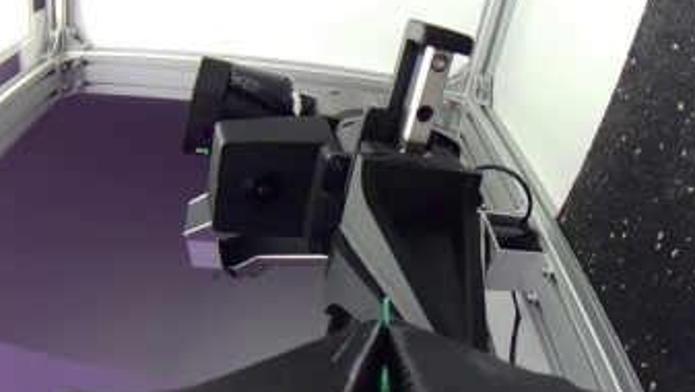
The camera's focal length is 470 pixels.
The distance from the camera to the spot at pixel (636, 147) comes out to 356 mm.
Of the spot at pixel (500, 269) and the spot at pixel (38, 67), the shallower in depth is the spot at pixel (500, 269).
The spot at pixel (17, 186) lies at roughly 1601 mm from the camera.
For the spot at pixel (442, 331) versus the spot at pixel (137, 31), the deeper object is the spot at pixel (137, 31).
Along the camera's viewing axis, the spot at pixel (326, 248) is 202 mm out.
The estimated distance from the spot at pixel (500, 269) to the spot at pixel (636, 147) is 187 mm.
